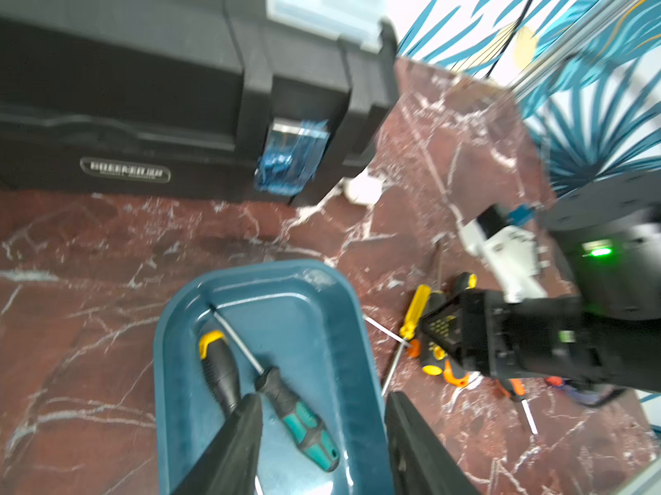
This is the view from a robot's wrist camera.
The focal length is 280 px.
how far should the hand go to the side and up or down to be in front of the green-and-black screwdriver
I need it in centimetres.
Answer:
left: 1.9 cm and down: 14.3 cm
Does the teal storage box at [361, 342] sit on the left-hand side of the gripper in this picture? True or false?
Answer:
false
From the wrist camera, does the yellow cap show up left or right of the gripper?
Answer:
left
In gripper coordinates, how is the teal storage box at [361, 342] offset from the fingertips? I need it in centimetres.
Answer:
right: 3.5 cm, down: 9.7 cm and forward: 12.3 cm
